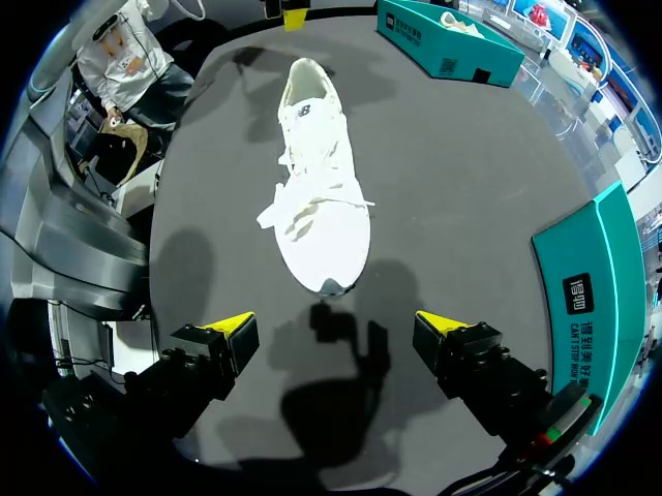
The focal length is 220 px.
1. Along the viewing direction, how far away is the point at (x=392, y=116)?
Approx. 32.6 cm.
2. Depth check: which is nearer the camera, the point at (x=310, y=306) or the point at (x=267, y=181)?
The point at (x=310, y=306).
3. Relative to the point at (x=221, y=351), how far back does the point at (x=224, y=71) sit?
Approx. 37.6 cm.
4. Need depth of the point at (x=490, y=148) from the camera.
Approx. 29.8 cm.
5. what is distance of the point at (x=445, y=147) to the camera
Approx. 30.1 cm.
6. Estimate the true distance between the point at (x=267, y=181) and the point at (x=221, y=351).
Approx. 26.7 cm.
7. If you measured straight from the point at (x=490, y=148) to the point at (x=392, y=116) with a ruler, what would you get?
Approx. 19.0 cm.
